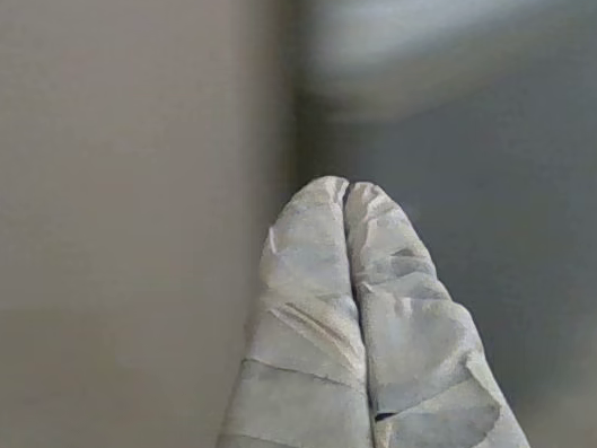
<question>In this image, which is closer: pixel (x=19, y=245) or pixel (x=172, y=256)?</question>
<answer>The closer one is pixel (x=19, y=245).</answer>
<question>Give the depth of pixel (x=230, y=111) relative to the camera.</question>
<answer>Approximately 64.4 cm.</answer>
<question>Camera distance of pixel (x=110, y=129)?</question>
<answer>That's 58.2 cm.</answer>
